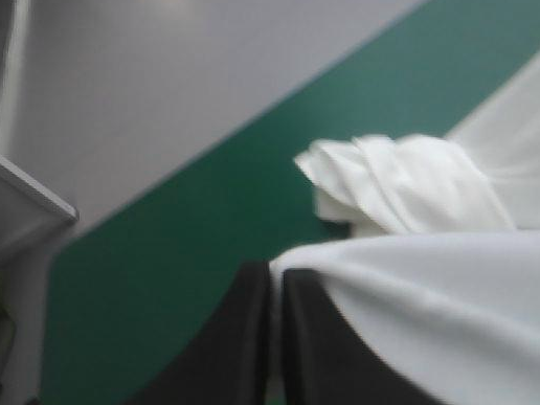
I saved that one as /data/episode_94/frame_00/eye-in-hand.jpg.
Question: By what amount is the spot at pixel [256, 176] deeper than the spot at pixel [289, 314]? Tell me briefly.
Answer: Depth difference is 53.5 cm.

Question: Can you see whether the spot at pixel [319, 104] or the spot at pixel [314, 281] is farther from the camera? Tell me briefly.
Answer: Farther: the spot at pixel [319, 104]

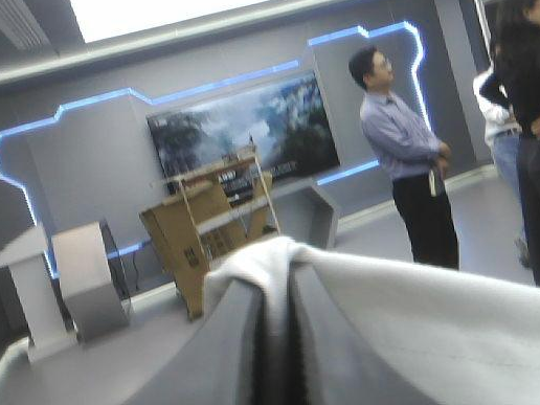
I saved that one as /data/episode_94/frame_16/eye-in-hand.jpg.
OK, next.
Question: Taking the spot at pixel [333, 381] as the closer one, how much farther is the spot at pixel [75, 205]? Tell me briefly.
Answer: By about 500.5 cm.

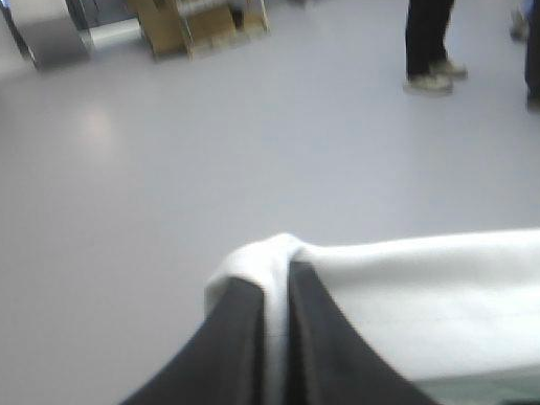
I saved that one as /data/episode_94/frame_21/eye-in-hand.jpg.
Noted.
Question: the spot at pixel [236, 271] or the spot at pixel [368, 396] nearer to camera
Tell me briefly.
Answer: The spot at pixel [368, 396] is the nearer one.

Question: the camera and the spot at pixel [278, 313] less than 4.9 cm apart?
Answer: nope

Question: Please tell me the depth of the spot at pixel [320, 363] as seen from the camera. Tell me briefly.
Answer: Its depth is about 7.8 cm.

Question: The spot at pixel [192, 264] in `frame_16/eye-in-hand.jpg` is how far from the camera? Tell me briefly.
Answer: Roughly 445.8 cm from the viewpoint.

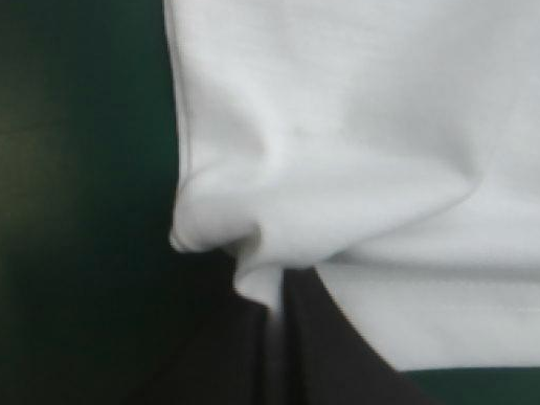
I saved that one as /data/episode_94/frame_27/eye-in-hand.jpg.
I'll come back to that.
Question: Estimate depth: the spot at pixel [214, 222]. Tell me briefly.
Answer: It's roughly 11.6 cm from the lens.

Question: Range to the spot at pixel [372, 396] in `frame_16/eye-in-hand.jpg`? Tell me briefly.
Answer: About 6.9 cm.

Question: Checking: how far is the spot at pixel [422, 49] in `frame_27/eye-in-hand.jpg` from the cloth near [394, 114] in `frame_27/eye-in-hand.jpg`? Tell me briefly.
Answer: It's about 1.6 cm.

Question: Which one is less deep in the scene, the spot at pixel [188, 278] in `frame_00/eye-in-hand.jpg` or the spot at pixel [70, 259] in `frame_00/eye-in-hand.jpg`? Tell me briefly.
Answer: The spot at pixel [188, 278] in `frame_00/eye-in-hand.jpg`, by the look of it.

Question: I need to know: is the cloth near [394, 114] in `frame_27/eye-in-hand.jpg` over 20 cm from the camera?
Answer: nope

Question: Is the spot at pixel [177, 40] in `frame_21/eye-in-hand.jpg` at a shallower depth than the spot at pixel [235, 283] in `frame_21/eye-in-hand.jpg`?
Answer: nope

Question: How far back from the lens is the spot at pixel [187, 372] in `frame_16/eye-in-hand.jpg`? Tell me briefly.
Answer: 7.6 cm, roughly.

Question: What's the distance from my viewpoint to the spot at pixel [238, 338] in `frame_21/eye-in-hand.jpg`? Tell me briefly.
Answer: Maybe 8.5 cm.

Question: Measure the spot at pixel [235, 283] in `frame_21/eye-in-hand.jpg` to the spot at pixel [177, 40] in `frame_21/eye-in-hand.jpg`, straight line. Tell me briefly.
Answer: Just about 424.4 cm.

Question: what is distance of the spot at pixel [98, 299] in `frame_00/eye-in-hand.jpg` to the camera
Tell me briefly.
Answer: 65.7 cm or so.

